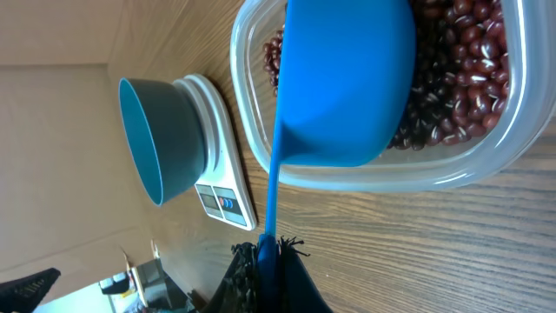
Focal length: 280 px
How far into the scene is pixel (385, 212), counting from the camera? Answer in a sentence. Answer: The distance between the camera and pixel (385, 212) comes out to 0.213 meters.
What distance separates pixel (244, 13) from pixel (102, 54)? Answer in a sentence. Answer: The real-world distance between pixel (244, 13) and pixel (102, 54) is approximately 0.963 meters.
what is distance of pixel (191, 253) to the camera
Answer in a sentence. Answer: From the lens, pixel (191, 253) is about 0.692 meters away.
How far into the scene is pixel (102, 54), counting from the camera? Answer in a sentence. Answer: The image puts pixel (102, 54) at a depth of 0.919 meters.
